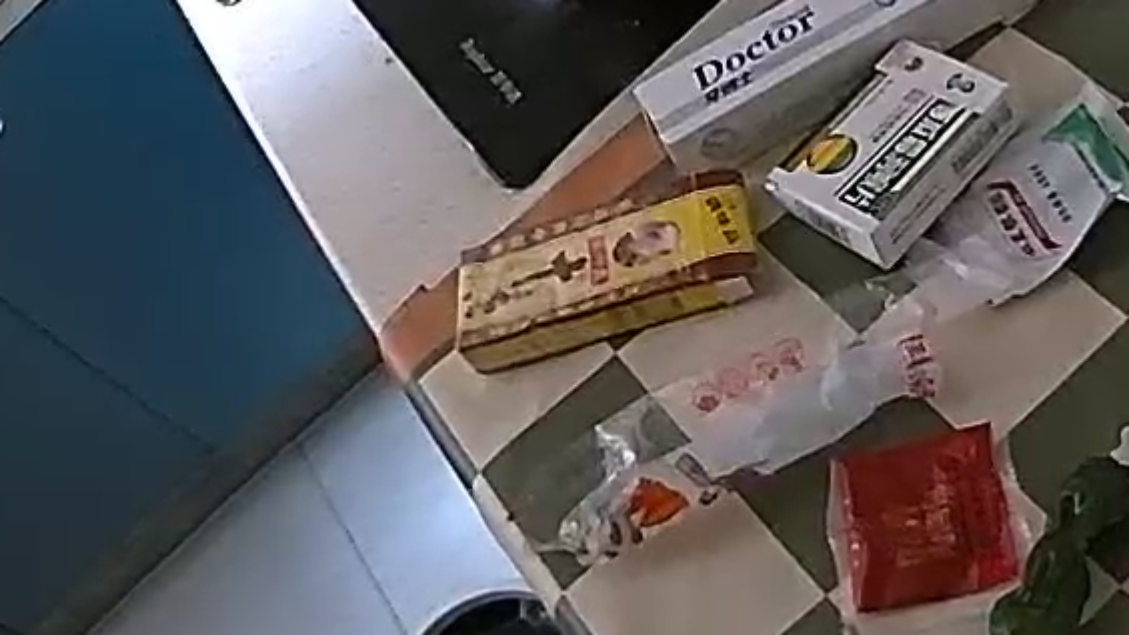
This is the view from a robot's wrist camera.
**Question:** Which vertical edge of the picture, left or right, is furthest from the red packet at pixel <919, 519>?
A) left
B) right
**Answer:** A

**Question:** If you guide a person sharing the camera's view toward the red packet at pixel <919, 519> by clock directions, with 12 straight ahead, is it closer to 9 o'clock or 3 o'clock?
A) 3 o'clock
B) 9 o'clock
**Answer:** A

